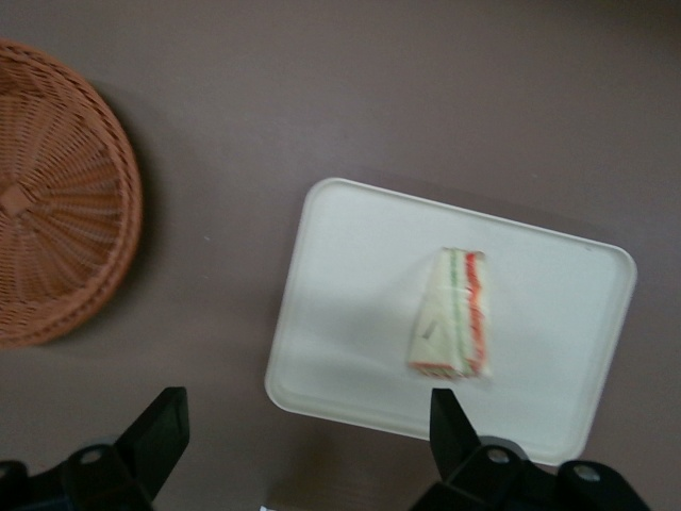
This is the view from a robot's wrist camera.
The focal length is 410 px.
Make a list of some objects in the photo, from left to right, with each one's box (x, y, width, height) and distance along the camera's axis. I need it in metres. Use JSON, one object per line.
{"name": "brown wicker basket", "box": [0, 39, 142, 308], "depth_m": 0.429}
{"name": "white plastic tray", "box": [266, 179, 370, 285], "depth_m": 0.455}

